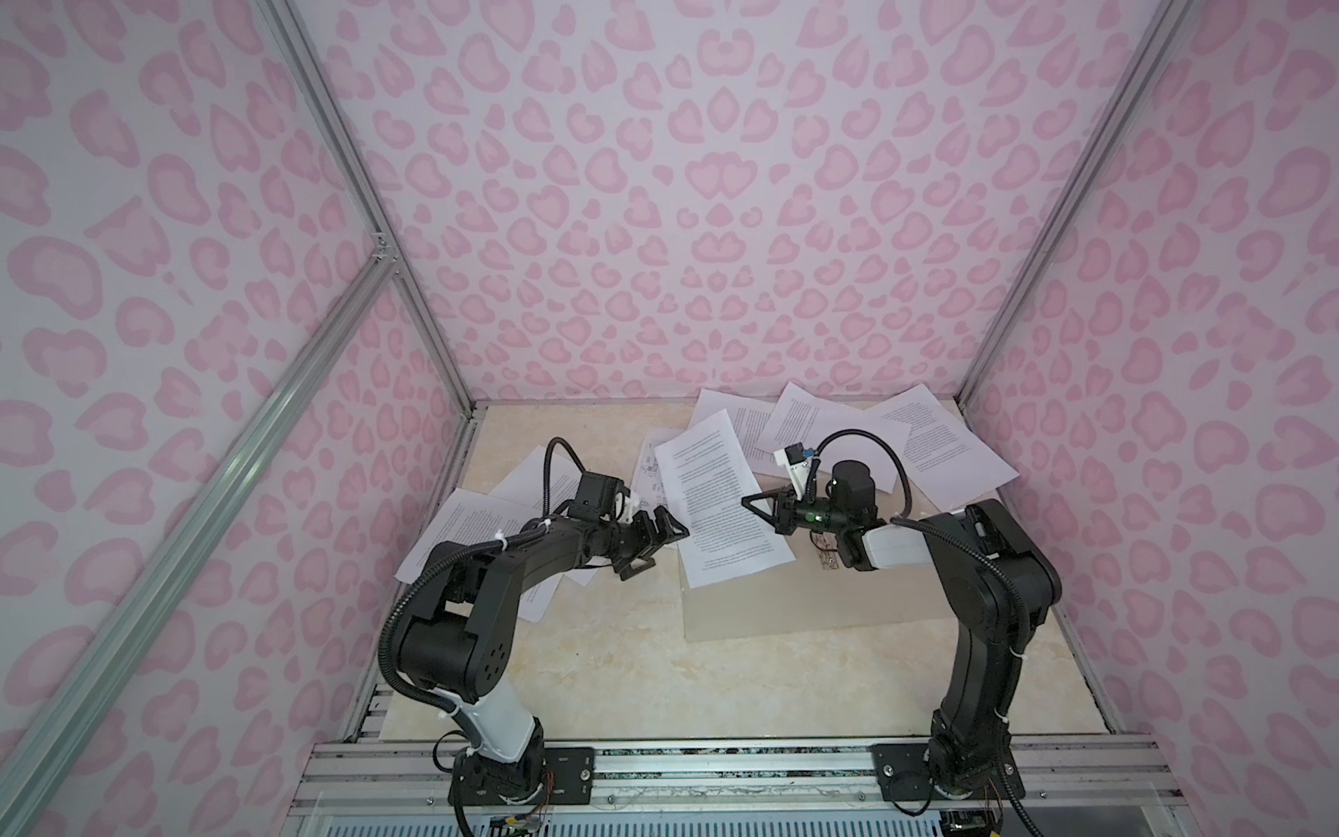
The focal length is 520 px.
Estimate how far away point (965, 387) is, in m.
1.223
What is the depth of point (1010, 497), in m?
1.110
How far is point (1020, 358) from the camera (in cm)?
107.2
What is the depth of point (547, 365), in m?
1.189
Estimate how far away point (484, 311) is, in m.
1.082
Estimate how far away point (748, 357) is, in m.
1.175
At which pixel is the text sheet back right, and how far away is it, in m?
(949, 462), 1.114 m
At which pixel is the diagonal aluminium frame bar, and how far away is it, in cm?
(351, 298), 84.2 cm
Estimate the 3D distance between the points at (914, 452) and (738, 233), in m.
0.591
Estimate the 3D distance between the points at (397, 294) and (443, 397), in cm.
25.9
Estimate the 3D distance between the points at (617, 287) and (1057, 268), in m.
0.826
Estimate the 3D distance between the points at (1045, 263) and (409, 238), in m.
1.175
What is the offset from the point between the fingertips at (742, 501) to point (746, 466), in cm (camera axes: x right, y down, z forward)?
0.5, -6.2, -1.8
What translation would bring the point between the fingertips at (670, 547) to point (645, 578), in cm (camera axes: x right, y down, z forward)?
-4.6, 5.9, 1.2
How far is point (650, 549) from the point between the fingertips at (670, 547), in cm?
9.9
